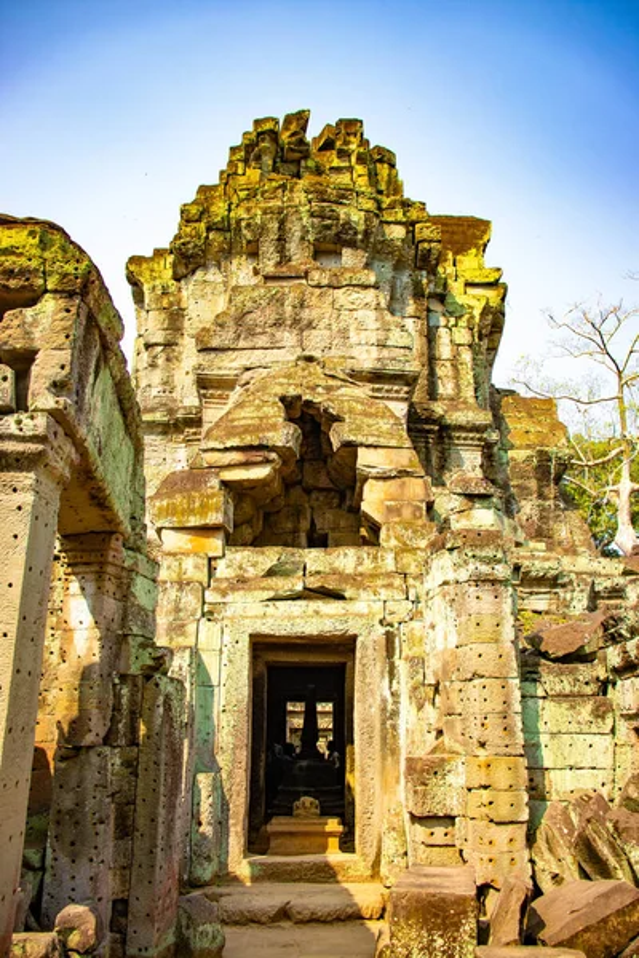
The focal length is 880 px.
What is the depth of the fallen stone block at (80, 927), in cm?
465.6
